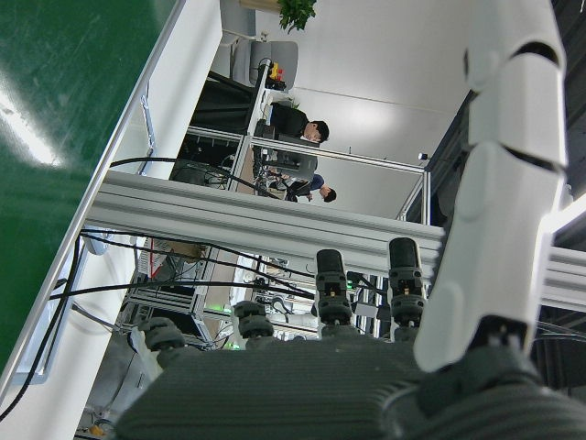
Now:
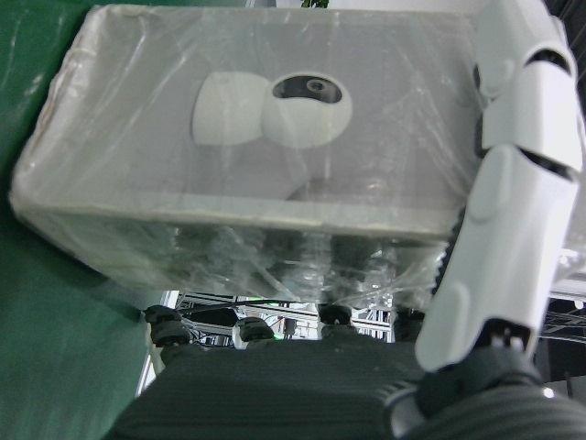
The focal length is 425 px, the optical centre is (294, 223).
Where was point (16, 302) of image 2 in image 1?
out of view
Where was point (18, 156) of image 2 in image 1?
out of view
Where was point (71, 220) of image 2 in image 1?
out of view
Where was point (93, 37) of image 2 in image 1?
out of view
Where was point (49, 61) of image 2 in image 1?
out of view
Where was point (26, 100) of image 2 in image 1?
out of view
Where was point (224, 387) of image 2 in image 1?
on the gripper
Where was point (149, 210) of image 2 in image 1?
out of view
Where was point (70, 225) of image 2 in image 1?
out of view
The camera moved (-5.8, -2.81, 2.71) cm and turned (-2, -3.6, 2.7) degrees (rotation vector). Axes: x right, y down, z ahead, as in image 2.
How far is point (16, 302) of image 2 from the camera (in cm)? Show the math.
Match in image 1: out of view, so can't triangulate
Depth ≈ 14.7 cm
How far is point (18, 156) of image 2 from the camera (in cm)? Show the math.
Match in image 1: out of view, so can't triangulate
Depth ≈ 13.4 cm
